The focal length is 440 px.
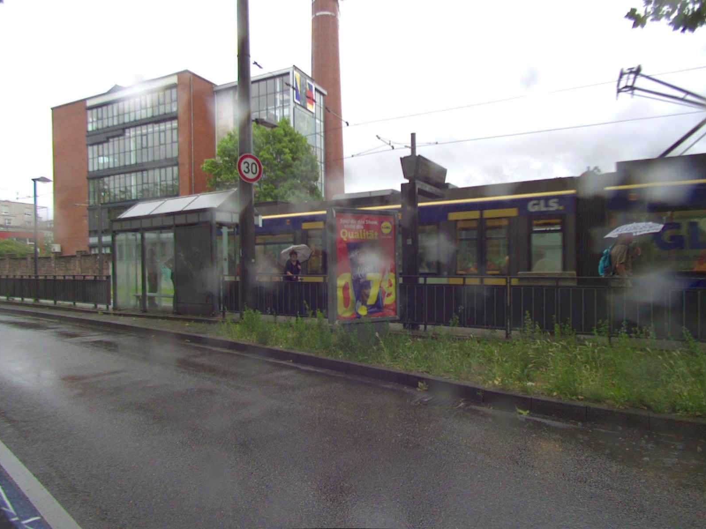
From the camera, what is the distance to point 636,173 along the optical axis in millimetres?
8766

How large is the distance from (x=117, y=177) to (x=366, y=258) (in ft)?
146

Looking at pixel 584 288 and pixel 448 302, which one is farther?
pixel 448 302

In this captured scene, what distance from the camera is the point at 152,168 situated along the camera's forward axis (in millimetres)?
39173

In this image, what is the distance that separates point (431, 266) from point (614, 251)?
13.4 feet

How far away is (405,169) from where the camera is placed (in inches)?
325

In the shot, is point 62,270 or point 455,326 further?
point 62,270

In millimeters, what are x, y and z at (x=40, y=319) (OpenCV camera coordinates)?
(-9680, 1671, 13434)

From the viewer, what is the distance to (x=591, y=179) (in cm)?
913

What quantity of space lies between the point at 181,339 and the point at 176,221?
3.30 metres

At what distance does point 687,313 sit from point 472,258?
176 inches

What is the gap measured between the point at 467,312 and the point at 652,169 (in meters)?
4.78

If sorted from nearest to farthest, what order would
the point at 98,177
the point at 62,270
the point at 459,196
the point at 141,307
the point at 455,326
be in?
the point at 455,326 < the point at 459,196 < the point at 141,307 < the point at 62,270 < the point at 98,177

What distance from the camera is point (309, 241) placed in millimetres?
12279

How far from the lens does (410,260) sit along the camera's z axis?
8.09 m

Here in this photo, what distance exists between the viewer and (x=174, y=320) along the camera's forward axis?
35.5ft

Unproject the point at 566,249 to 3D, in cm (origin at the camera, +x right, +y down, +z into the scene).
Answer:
(439, -30, 915)

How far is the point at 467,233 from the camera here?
10.1 meters

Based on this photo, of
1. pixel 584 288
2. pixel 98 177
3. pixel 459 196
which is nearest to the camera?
pixel 584 288

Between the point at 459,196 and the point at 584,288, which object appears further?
the point at 459,196

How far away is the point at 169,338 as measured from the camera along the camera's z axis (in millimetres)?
9248

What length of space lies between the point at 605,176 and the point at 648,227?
2.47 m

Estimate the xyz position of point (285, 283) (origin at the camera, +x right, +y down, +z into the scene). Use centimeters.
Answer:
(-166, 44, 1076)
